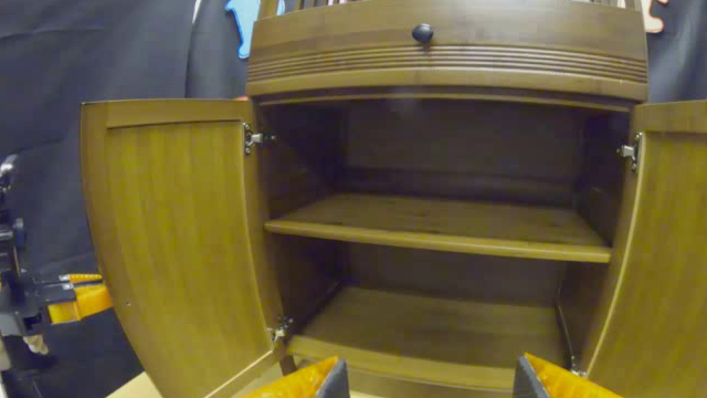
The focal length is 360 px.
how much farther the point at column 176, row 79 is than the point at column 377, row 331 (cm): 31.6
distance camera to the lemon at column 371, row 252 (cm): can't see any lemon
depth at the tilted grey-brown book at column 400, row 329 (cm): tilted grey-brown book not found
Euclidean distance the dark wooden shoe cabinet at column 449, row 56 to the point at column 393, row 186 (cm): 43.5
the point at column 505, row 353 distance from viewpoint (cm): 54.6
